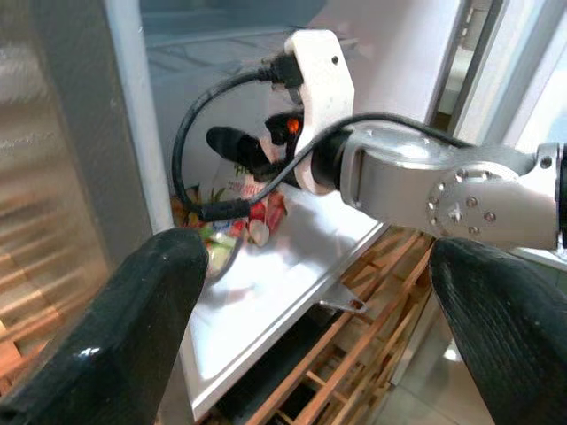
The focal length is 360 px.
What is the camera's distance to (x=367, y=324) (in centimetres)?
36.2

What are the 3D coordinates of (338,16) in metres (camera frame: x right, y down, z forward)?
(0.059, -0.225, 0.410)

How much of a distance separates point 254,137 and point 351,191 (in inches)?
4.21

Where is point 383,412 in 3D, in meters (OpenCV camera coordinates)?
(0.232, 0.479, 0.869)

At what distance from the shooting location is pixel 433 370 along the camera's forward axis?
3.100 feet

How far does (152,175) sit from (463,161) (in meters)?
0.15

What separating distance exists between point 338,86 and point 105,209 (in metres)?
0.17

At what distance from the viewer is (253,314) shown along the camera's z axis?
0.977 ft

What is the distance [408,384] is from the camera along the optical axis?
0.92 m

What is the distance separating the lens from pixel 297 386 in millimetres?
303

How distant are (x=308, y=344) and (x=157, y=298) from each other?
308mm

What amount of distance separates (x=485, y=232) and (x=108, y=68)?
0.18 m

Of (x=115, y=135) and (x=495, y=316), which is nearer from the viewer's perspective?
(x=495, y=316)

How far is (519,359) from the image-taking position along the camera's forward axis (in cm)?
6.6

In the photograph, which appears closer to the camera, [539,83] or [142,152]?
[142,152]

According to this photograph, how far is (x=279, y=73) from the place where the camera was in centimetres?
22.3

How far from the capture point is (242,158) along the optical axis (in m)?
0.31

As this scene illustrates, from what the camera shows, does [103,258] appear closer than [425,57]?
Yes

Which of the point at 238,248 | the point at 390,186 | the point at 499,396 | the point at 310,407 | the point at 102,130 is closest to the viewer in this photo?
the point at 499,396

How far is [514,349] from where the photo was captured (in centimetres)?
6.7

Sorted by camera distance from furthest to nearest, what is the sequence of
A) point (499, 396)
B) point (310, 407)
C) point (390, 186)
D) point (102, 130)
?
point (310, 407), point (390, 186), point (102, 130), point (499, 396)

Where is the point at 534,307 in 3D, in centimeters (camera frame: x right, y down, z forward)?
(4.4, 1.7, 6.5)

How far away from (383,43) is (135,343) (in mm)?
416
